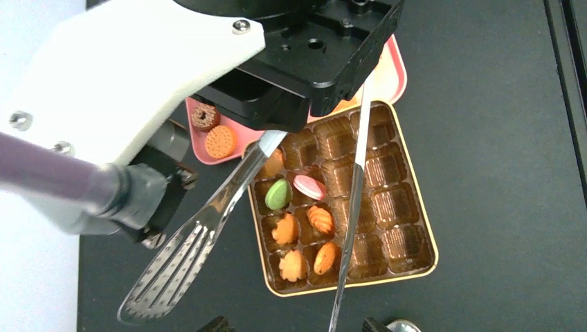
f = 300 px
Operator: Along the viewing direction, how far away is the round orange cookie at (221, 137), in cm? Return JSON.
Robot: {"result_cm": 42.3}
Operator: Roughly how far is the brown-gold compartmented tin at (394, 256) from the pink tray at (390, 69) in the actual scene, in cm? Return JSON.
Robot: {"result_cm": 21.6}
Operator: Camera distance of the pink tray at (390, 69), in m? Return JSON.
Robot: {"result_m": 0.358}
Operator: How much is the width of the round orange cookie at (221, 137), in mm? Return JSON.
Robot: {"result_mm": 49}
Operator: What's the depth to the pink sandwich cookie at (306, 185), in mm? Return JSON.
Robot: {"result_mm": 339}
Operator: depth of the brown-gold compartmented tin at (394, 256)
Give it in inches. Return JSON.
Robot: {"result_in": 13.0}
